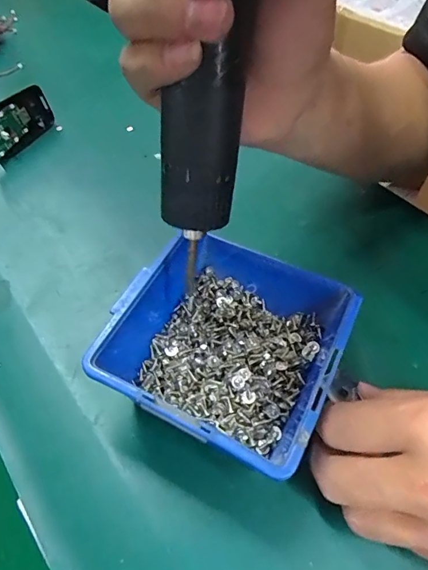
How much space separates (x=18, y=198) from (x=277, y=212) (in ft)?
0.740

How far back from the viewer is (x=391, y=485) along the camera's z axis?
18.3cm

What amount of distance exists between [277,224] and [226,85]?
0.182 m

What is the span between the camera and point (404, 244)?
0.334m

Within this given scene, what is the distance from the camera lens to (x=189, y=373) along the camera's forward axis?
0.253m

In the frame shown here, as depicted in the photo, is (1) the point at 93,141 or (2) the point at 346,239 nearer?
(2) the point at 346,239

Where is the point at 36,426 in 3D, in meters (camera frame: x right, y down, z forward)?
(-0.103, 0.082, 0.244)

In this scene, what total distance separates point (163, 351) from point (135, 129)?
0.259 metres

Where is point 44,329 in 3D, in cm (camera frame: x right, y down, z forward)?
(-11.7, 3.0, 28.7)

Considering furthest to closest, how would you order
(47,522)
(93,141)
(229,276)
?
(93,141) > (229,276) > (47,522)

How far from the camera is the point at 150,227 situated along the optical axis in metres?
0.335

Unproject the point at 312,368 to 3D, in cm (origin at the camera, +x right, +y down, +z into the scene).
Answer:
(5.5, 4.7, 24.4)

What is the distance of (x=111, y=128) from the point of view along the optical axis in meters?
0.429

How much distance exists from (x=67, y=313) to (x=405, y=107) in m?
0.263

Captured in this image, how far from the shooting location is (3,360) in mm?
270

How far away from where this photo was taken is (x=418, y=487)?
17.3cm

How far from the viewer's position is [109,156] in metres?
0.401

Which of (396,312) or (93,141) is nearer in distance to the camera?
(396,312)

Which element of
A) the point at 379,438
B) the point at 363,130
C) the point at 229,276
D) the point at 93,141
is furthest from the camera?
the point at 93,141

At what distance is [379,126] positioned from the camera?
26.1 centimetres

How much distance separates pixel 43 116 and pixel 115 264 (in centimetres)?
20.1

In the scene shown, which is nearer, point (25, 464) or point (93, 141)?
point (25, 464)

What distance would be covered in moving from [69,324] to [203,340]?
0.320ft
